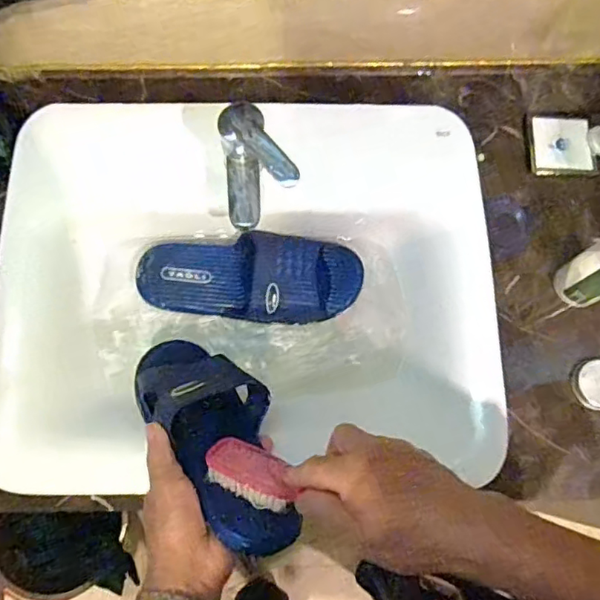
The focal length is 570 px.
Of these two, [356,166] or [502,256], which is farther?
[502,256]

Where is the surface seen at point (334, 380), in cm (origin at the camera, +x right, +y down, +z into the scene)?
(4.1, 9.7, 69.0)

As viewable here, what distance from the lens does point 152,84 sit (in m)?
0.73

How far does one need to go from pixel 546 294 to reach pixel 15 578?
1.20 meters

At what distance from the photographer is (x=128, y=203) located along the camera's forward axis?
692 millimetres

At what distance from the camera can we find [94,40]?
2.203ft

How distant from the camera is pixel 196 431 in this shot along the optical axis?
523 millimetres

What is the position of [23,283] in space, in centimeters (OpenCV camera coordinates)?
(-32.0, -1.9, 64.6)

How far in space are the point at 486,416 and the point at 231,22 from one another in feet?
1.74

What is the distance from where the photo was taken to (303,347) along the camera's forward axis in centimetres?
70.7

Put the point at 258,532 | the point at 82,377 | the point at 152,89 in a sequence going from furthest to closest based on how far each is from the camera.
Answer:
the point at 152,89 > the point at 82,377 > the point at 258,532

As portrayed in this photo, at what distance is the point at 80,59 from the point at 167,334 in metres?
0.36

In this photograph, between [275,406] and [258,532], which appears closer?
[258,532]

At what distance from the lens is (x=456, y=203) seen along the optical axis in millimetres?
671

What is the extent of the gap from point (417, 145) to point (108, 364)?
458 mm

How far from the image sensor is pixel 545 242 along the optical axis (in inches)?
31.23

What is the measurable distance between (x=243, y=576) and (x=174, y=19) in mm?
1121

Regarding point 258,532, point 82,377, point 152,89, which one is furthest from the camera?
point 152,89

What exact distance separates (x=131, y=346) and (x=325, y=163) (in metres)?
0.33

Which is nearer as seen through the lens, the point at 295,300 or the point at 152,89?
the point at 295,300

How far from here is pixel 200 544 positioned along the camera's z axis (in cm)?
46.1

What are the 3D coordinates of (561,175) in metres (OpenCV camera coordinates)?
(0.359, -0.171, 0.798)

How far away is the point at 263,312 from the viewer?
66.1 cm
